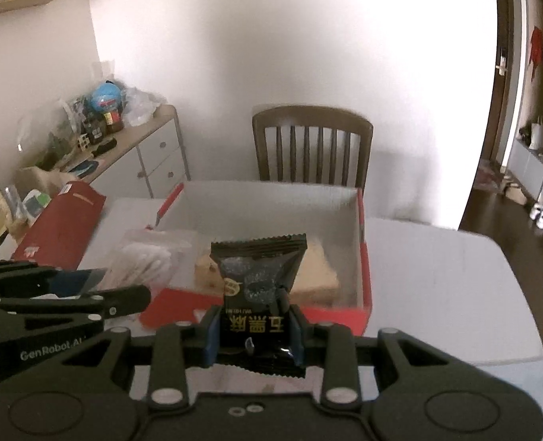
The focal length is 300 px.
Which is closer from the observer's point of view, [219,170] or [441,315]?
[441,315]

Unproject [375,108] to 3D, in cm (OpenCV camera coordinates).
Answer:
(39.2, -42.3, 101.1)

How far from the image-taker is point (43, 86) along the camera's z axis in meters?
0.755

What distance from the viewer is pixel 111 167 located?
31.40 inches

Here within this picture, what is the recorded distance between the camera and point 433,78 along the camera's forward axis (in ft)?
2.883

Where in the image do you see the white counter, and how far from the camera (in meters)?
[441, 272], 0.411 meters

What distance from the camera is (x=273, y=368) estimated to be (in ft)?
0.396

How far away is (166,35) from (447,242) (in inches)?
46.09

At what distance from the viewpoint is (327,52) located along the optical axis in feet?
3.031

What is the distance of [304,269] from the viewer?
13.09 inches

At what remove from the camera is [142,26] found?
93.5cm

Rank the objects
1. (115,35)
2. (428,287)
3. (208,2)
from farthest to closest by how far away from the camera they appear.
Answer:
1. (115,35)
2. (208,2)
3. (428,287)

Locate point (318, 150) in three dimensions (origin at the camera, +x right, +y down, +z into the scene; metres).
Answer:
(0.186, -0.275, 1.140)

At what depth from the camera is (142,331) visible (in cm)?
35.6

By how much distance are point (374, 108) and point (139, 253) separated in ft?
3.430

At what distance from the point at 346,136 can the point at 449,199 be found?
22.24 inches

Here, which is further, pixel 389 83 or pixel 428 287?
pixel 389 83

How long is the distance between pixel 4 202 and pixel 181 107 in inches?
32.63

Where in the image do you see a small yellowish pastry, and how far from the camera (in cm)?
(206, 272), 38.8 cm
